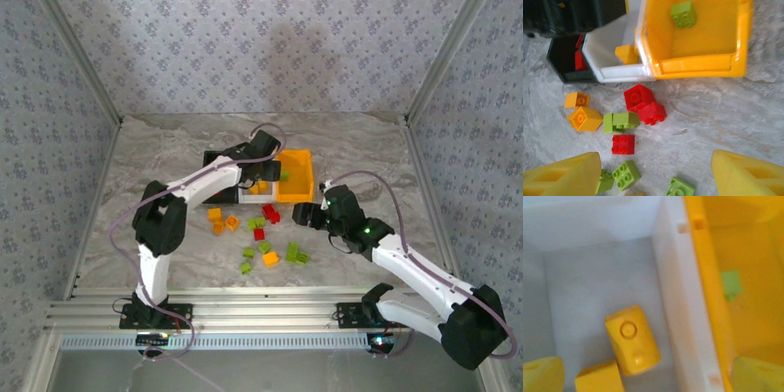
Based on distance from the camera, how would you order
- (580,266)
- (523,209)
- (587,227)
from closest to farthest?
(523,209) → (587,227) → (580,266)

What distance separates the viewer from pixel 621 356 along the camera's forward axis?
0.542 ft

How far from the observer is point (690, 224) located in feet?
0.43

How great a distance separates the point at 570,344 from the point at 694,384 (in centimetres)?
10.7

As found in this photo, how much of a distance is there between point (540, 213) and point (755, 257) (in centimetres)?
18.8

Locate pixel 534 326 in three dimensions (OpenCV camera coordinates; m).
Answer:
(-0.082, 0.023, 0.149)

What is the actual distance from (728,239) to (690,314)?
119 millimetres

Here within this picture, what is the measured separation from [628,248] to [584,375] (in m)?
0.11

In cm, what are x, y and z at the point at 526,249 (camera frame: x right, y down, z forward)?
(-9.2, -3.2, 15.4)

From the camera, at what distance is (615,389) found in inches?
6.22

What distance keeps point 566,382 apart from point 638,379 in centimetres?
6.1

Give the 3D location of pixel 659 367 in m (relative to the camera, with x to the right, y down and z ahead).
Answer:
(0.005, 0.064, 0.195)

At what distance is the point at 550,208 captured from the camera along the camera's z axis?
126mm

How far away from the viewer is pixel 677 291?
14.7 centimetres

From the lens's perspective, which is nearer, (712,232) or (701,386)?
(701,386)

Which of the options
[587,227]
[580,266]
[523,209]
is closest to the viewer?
[523,209]

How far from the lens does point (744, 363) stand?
86 millimetres

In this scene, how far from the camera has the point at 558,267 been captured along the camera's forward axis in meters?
0.19

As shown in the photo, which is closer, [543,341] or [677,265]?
[677,265]

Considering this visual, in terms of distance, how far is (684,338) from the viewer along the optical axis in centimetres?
15.0

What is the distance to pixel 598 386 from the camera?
0.16m

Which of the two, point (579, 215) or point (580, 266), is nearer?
point (579, 215)

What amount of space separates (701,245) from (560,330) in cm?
13.6
